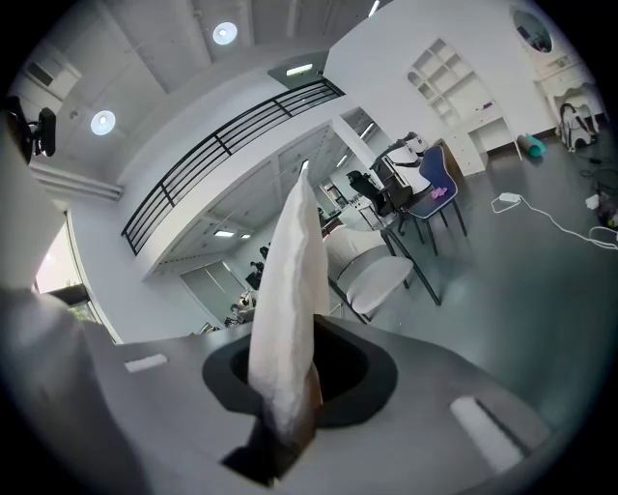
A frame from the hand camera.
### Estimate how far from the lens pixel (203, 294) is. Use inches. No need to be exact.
146 in

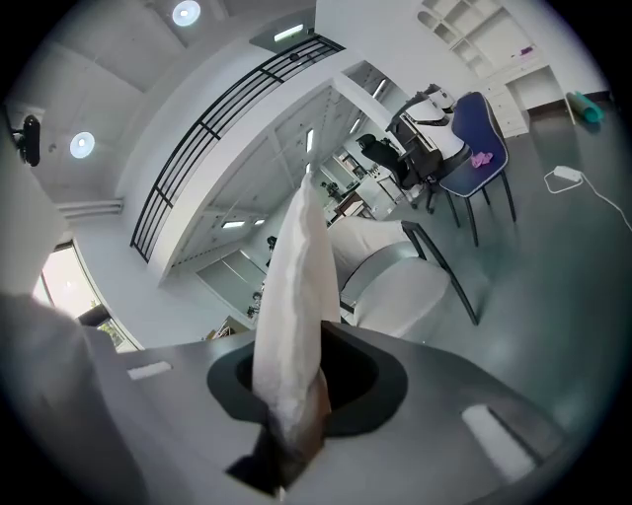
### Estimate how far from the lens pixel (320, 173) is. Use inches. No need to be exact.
201 in

